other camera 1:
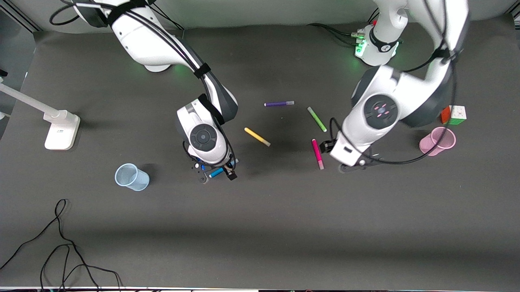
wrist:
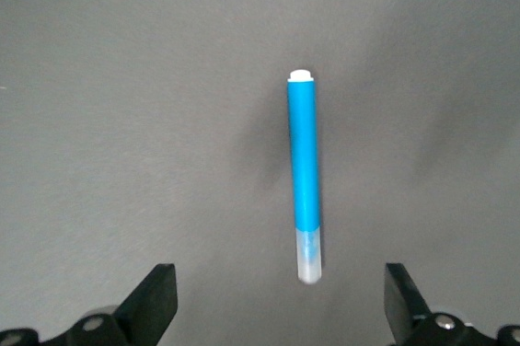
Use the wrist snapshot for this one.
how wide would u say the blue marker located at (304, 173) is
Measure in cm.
1.6

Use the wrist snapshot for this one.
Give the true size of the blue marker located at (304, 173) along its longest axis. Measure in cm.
14.0

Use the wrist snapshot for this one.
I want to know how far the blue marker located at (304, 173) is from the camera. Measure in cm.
21.5

